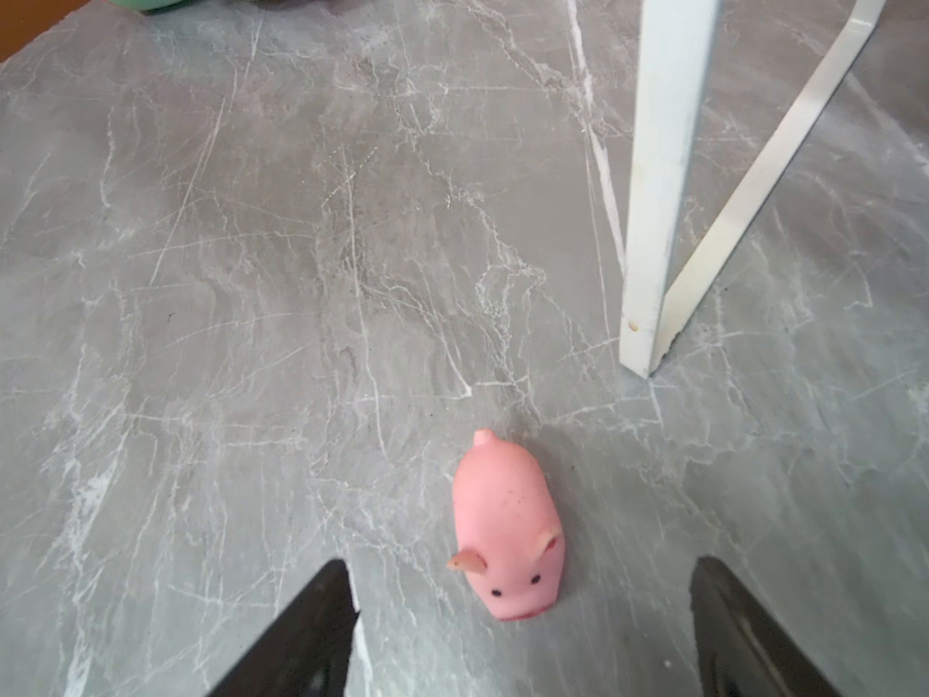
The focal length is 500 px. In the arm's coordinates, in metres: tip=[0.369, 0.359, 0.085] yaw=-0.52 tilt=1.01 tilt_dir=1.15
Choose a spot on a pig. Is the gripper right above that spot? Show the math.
Pig: at (505, 508)
Spot straight below the gripper: (556, 598)
Gap right in the image: about -0.013 m
Gap up in the image: about 0.020 m
Image right, in the arm's axes = (cos(yaw), sin(yaw)) = (cos(-0.52), sin(-0.52)) = (0.868, -0.497)
Image up, in the arm's axes = (-sin(yaw), cos(yaw)) = (0.497, 0.868)
Move = gap right * image right + gap up * image up = -0.013 * (0.868, -0.497) + 0.020 * (0.497, 0.868) = (-0.001, 0.024) m
New position = tip + move = (0.369, 0.359) + (-0.001, 0.024) = (0.368, 0.383) m
Distance to move = sqrt((-0.001)^2 + 0.024^2) = 0.024 m
Lined up (within 0.02 m)? 0.024 >= 0.02, so no
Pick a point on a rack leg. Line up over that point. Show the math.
Rack leg: at (662, 175)
Spot straight below the gripper: (556, 598)
Gap right in the image: about 0.032 m
Gap up in the image: about 0.065 m
Image right, in the arm's axes = (cos(yaw), sin(yaw)) = (cos(-0.52), sin(-0.52)) = (0.868, -0.497)
Image up, in the arm's axes = (-sin(yaw), cos(yaw)) = (0.497, 0.868)
Move = gap right * image right + gap up * image up = 0.032 * (0.868, -0.497) + 0.065 * (0.497, 0.868) = (0.060, 0.041) m
New position = tip + move = (0.369, 0.359) + (0.060, 0.041) = (0.429, 0.400) m
Distance to move = sqrt(0.060^2 + 0.041^2) = 0.073 m
Lined up before moving (within 0.02 m)? 0.073 >= 0.02, so no
